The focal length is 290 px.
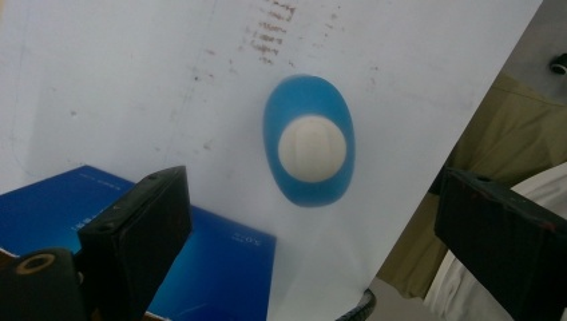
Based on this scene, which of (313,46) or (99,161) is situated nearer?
(313,46)

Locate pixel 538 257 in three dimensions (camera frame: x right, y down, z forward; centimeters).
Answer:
(5.5, 2.1, 6.2)

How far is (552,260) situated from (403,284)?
19.62 inches

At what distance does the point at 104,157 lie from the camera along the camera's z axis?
341 mm

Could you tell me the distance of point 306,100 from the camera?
0.15 metres

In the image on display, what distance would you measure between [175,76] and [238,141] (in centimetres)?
9.7

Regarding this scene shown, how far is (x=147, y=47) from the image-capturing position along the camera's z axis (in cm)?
30.8

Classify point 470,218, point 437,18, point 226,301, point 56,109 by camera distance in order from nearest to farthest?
point 470,218
point 226,301
point 437,18
point 56,109

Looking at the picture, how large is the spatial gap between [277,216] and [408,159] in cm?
16.8

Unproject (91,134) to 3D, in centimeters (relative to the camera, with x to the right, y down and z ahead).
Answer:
(-22.3, -3.1, 33.4)

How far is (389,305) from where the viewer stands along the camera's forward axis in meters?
1.02

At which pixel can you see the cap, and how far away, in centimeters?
(310, 149), 13.2 centimeters

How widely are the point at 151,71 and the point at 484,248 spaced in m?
0.33

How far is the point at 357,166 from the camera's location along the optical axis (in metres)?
0.34

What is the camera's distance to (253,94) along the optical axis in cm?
32.0

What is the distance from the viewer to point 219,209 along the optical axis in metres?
0.35

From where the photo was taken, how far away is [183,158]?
339 mm

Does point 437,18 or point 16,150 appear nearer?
point 437,18
